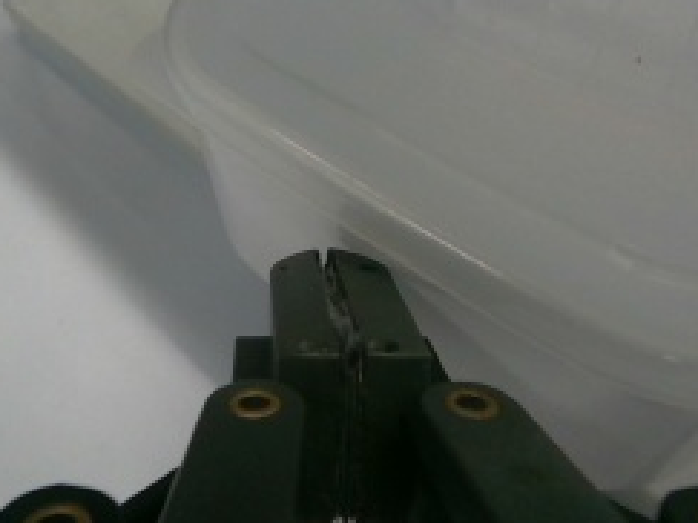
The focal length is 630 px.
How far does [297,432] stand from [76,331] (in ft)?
0.398

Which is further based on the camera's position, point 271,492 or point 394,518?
point 394,518

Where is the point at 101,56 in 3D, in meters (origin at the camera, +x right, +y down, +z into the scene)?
(-0.087, -0.072, 0.211)

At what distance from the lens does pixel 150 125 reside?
0.656 feet

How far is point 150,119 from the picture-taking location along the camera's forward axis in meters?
0.195

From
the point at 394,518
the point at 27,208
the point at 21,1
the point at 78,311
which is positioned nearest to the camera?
the point at 394,518

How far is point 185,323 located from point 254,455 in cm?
11.1

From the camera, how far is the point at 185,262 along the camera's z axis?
179 millimetres

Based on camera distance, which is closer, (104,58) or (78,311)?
(78,311)

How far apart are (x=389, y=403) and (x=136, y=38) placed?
0.186 metres

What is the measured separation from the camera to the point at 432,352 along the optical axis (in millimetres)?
88

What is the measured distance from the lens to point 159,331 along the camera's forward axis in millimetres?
167

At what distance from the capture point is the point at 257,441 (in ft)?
0.216

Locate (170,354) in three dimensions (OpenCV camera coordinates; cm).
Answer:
(-4.8, 2.5, 16.3)

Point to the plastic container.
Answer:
(584, 139)

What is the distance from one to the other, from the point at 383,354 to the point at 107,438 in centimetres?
10.0

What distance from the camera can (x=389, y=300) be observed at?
0.095 metres

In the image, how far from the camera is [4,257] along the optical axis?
0.181 metres
